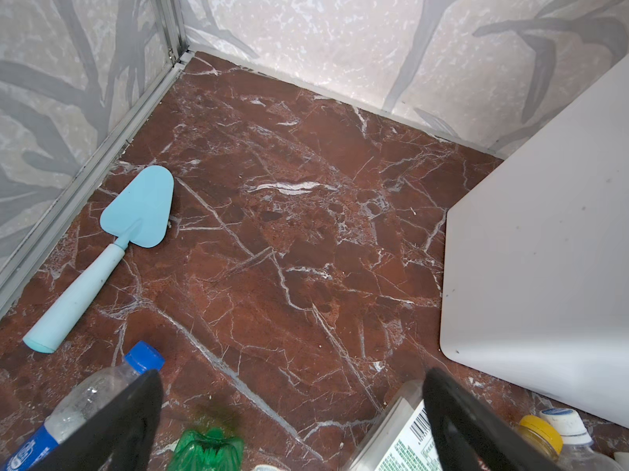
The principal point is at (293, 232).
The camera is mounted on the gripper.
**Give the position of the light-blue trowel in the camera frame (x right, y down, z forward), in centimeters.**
[-17.8, -1.9, 29.9]

